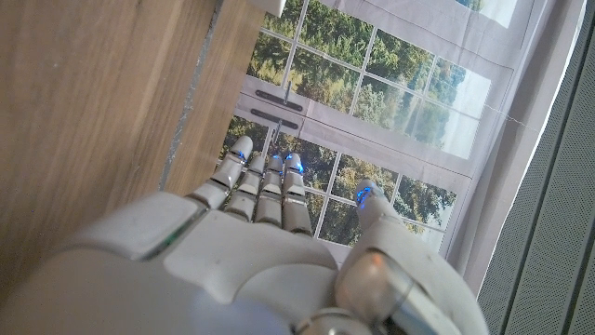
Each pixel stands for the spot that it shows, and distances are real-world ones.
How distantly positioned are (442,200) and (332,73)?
0.476 metres

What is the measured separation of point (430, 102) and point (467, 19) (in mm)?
241

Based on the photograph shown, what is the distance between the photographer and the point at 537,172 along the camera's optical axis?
111.0 cm

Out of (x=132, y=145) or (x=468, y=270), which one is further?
(x=468, y=270)

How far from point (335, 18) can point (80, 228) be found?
625 millimetres

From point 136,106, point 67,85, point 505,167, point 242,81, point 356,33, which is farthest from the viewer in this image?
point 505,167

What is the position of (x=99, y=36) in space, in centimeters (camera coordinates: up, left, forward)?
(7.7, 12.2, 12.6)

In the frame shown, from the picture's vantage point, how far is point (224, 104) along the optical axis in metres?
0.420

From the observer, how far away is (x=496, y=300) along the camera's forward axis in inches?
43.02

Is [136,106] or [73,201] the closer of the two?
[73,201]

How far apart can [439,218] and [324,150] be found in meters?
0.406

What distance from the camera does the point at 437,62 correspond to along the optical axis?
592 millimetres

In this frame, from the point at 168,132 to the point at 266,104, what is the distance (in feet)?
1.047

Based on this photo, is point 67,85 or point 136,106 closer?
point 67,85

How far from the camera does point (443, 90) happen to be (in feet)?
1.974

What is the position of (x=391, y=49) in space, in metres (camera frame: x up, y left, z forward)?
(0.317, -0.249, 0.572)

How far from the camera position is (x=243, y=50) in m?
0.429

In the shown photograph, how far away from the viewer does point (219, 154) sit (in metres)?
0.518

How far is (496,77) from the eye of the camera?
62.0cm

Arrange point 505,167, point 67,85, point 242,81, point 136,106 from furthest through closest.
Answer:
point 505,167 → point 242,81 → point 136,106 → point 67,85

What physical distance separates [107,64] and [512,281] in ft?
5.317

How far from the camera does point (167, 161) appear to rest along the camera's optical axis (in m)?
0.261

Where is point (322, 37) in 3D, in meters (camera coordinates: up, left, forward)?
(0.331, -0.055, 0.544)
